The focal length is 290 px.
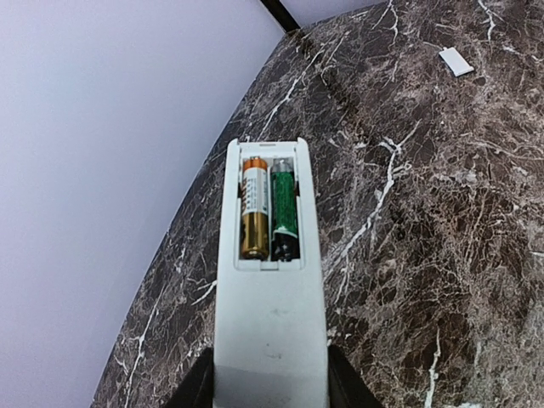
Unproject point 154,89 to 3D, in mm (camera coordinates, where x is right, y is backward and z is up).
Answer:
(-212, -502, 220)

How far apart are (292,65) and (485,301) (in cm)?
51.9

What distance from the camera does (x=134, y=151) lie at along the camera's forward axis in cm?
49.3

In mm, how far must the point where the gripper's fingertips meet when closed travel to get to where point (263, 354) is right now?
16

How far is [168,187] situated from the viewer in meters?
0.55

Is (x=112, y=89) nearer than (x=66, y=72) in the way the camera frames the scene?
No

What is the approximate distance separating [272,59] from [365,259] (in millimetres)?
533

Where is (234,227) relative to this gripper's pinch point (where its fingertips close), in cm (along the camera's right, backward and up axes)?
(-1.4, -1.3, 4.6)

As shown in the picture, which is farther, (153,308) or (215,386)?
(153,308)

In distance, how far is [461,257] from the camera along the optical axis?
0.646 ft

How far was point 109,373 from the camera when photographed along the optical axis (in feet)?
1.38

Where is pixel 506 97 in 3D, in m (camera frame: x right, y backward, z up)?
(0.257, -0.221, 0.114)

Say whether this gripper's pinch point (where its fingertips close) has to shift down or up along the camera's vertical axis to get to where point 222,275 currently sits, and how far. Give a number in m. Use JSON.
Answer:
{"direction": "up", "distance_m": 0.030}

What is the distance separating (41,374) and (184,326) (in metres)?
0.35

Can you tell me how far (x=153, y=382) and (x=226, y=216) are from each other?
370 millimetres

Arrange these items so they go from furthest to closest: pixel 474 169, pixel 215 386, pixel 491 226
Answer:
pixel 474 169, pixel 491 226, pixel 215 386

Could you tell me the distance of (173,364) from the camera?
0.34 m

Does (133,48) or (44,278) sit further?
(133,48)

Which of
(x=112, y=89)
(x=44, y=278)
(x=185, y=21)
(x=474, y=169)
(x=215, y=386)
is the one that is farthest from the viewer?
(x=185, y=21)

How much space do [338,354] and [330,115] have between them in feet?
1.17

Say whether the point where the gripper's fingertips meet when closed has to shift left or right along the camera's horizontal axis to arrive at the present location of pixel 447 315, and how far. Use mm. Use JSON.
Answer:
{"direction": "right", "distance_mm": 137}

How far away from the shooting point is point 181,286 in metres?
0.41

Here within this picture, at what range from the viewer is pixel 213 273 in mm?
377

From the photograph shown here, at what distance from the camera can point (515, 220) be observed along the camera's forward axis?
176 mm

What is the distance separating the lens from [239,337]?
0.08 meters

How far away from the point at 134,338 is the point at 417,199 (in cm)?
45.9

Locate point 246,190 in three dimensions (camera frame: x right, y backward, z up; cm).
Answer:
(-0.7, -11.4, 0.6)
